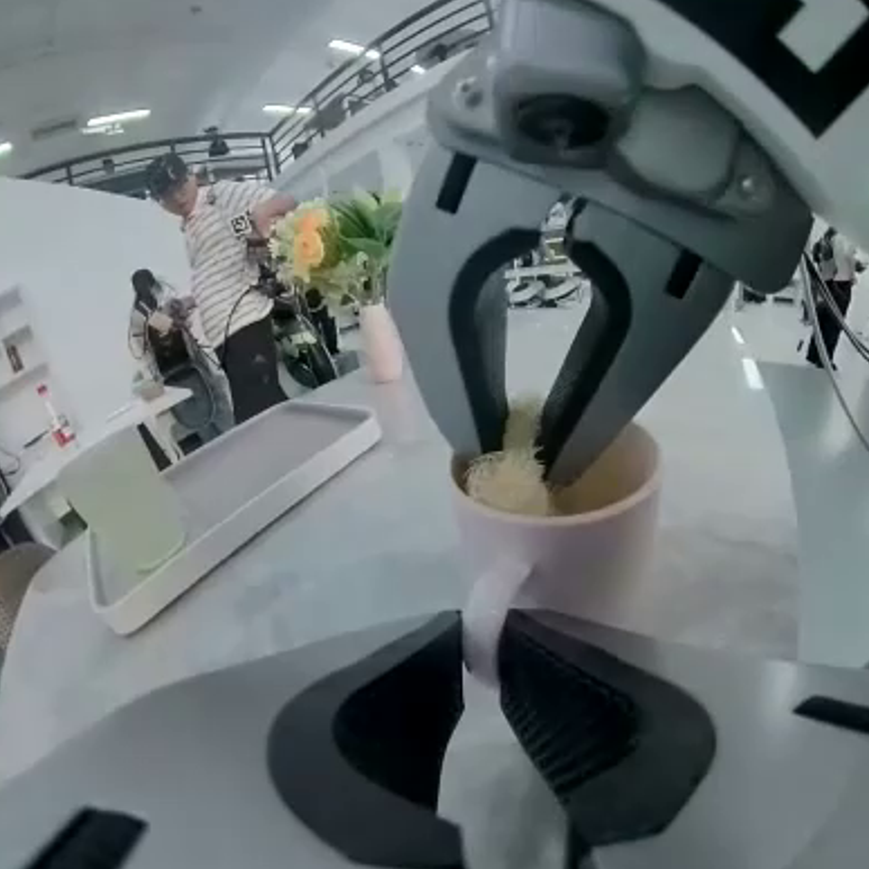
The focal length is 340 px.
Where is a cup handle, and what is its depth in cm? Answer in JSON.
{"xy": [486, 609], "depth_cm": 8.2}
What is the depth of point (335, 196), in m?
0.386
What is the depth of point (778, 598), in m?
0.136
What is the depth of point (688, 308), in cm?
9.9
